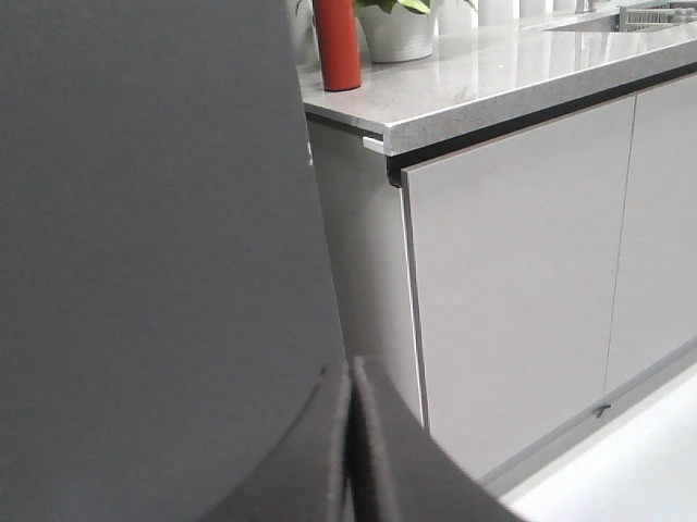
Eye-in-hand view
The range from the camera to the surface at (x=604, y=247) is one thousand seventy-nine millimetres.
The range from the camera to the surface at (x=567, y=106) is nine hundred sixteen millimetres.
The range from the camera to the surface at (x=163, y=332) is five hundred twenty-seven millimetres.
